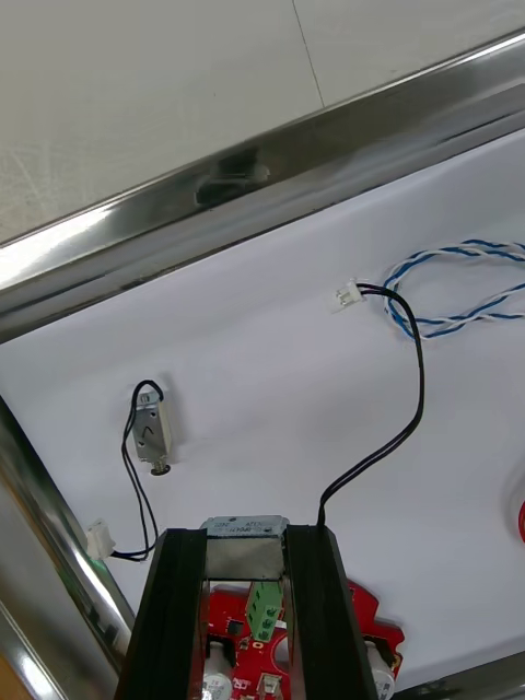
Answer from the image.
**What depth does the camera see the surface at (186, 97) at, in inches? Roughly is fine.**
5 inches.

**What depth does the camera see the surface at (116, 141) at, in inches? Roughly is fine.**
5 inches.

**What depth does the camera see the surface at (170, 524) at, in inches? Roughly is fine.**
7 inches.

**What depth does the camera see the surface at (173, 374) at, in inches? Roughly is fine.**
6 inches.

